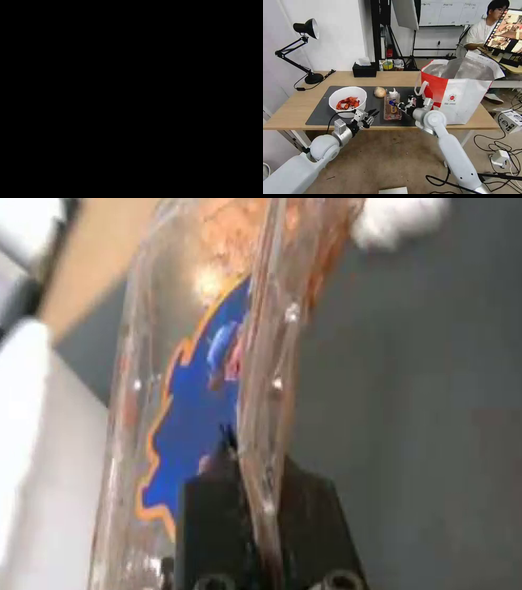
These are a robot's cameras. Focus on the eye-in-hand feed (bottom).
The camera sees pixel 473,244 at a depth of 24.1 centimeters.
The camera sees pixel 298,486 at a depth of 12.0 centimeters.
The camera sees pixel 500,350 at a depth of 21.4 centimeters.
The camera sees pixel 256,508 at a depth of 11.0 centimeters.
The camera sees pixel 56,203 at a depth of 85.5 centimeters.
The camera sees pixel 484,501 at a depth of 19.5 centimeters.
